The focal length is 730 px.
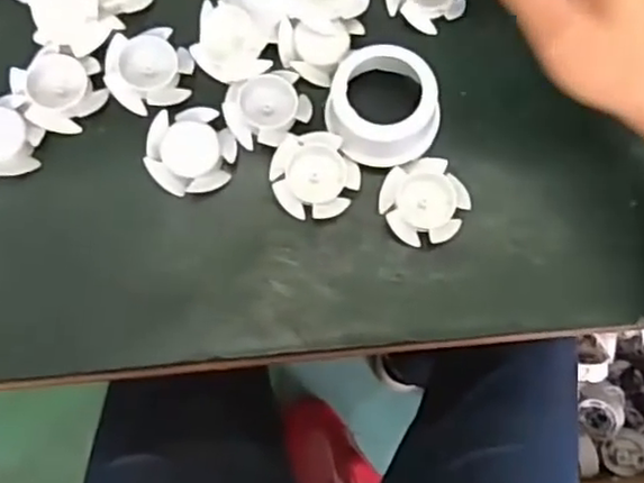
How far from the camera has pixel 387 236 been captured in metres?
0.350

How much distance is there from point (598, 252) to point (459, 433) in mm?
240

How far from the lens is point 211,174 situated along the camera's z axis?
0.341m

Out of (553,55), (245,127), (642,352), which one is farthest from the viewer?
(642,352)

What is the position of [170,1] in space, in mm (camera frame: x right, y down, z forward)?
(-76, -120, 368)

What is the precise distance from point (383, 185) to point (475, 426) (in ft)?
0.923

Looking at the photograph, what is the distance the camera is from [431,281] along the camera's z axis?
350mm

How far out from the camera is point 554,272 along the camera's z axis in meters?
0.361

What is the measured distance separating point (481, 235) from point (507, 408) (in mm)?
253

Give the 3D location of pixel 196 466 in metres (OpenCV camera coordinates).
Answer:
(-0.088, 0.158, 0.517)

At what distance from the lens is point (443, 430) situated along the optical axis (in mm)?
564

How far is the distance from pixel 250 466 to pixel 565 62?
370 mm

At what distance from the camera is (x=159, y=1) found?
14.42 inches

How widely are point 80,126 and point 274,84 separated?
0.094 m

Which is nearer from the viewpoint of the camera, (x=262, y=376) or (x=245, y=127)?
(x=245, y=127)

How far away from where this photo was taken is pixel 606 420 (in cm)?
89.1

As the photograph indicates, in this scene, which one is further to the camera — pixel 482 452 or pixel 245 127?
pixel 482 452

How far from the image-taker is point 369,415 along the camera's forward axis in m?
1.043

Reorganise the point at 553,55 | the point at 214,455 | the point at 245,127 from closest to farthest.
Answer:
the point at 553,55 < the point at 245,127 < the point at 214,455

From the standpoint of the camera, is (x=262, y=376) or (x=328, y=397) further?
(x=328, y=397)

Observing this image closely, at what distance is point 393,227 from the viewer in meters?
0.343

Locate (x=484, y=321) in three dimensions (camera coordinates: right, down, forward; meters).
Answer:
(0.078, 0.038, 0.344)

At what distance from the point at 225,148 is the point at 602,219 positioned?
192 mm
